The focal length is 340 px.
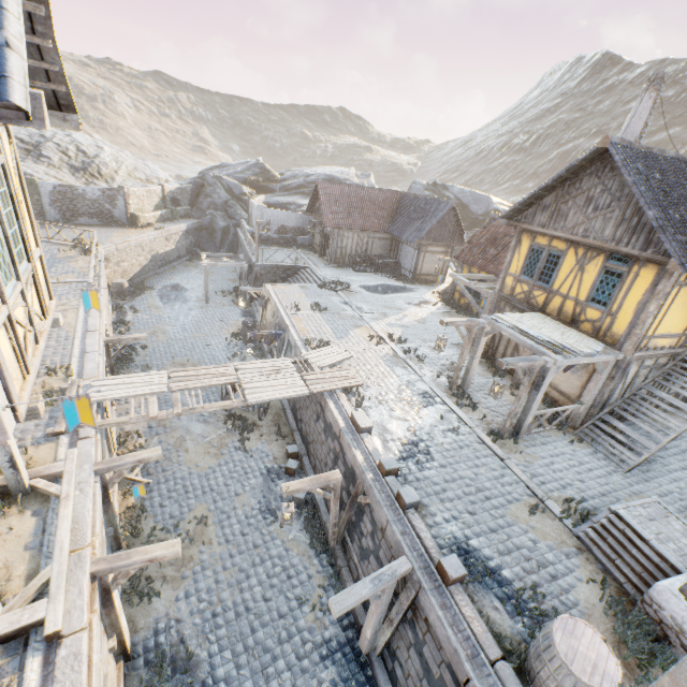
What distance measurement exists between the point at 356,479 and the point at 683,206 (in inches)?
494

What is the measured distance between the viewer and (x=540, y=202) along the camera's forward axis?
43.1 feet

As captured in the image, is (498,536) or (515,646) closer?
(515,646)

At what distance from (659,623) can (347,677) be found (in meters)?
6.45

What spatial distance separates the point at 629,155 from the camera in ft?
33.8

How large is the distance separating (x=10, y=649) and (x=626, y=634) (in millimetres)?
10207

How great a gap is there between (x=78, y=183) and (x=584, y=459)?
4248cm

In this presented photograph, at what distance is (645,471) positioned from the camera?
10.6 m

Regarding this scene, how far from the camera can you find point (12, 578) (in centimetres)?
589

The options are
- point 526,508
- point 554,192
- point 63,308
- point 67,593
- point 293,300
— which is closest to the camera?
point 67,593

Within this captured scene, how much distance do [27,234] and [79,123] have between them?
2195 millimetres

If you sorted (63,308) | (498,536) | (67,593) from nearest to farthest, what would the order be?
(67,593)
(498,536)
(63,308)

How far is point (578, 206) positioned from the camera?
38.8 ft

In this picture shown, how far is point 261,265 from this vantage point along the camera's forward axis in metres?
25.5

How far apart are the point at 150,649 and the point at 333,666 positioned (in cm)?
419

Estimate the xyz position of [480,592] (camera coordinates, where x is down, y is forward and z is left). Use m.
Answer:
(4.89, 6.75, -2.69)

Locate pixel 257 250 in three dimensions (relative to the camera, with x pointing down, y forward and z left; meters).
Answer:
(-6.72, 24.88, 6.26)

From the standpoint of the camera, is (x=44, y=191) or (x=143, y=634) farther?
(x=44, y=191)

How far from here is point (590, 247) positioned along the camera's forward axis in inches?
463

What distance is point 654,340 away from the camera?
11117mm

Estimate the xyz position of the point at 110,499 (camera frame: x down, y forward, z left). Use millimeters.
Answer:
(3819, 8398, 5708)

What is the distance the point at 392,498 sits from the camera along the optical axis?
8.34 meters
